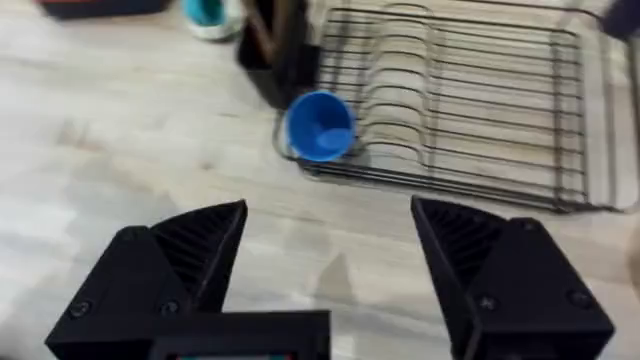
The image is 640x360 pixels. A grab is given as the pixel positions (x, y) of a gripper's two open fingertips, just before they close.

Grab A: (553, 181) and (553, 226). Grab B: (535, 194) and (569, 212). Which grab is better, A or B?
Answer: A

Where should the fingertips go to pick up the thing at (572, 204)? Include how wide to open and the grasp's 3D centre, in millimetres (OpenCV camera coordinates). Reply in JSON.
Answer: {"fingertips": [[553, 190], [554, 217]], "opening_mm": 35, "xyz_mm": [288, 36, 458]}

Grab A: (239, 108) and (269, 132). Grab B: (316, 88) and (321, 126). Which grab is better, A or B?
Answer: B

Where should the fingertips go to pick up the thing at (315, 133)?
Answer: [[289, 152], [356, 132]]

